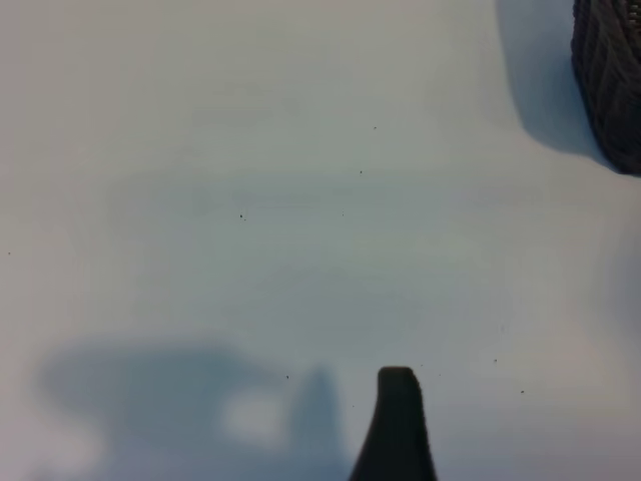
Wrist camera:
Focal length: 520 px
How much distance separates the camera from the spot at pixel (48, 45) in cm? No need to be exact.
32 cm

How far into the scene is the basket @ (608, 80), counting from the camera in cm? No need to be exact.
28 cm

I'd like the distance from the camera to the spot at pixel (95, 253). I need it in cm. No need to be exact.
26 cm

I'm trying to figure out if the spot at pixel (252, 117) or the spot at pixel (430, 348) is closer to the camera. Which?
the spot at pixel (430, 348)

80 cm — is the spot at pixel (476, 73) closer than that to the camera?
yes

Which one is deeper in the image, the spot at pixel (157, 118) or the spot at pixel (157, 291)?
the spot at pixel (157, 118)

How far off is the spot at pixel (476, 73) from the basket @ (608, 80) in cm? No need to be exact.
8 cm

